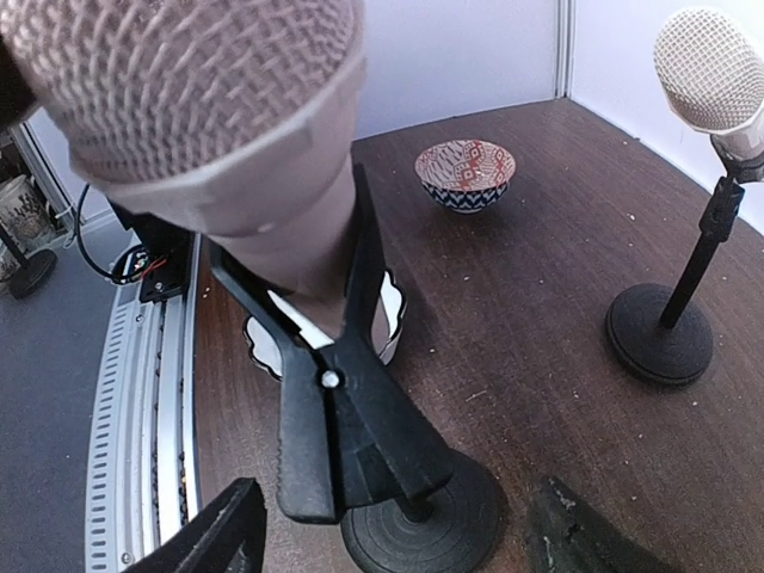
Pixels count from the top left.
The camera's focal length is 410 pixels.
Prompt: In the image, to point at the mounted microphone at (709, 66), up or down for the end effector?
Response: Up.

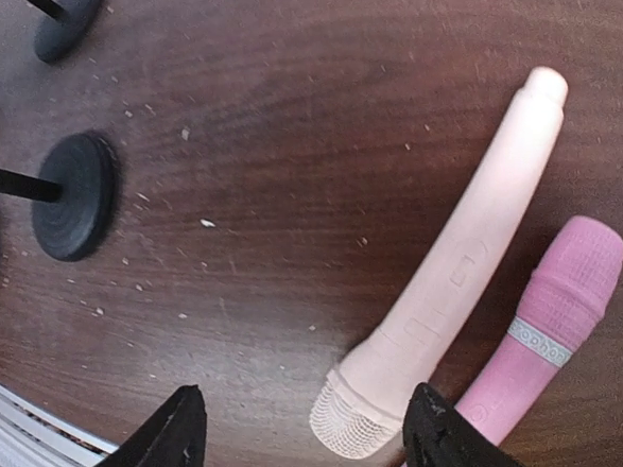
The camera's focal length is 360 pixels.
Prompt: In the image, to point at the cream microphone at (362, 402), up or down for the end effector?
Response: Down.

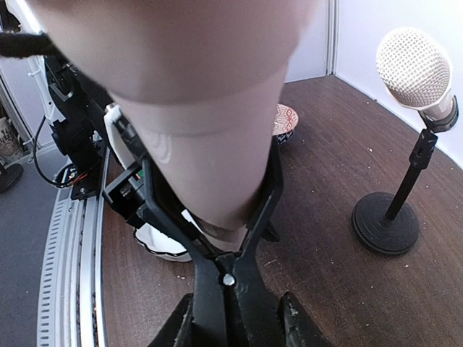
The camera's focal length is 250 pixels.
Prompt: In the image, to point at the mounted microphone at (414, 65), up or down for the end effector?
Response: Up.

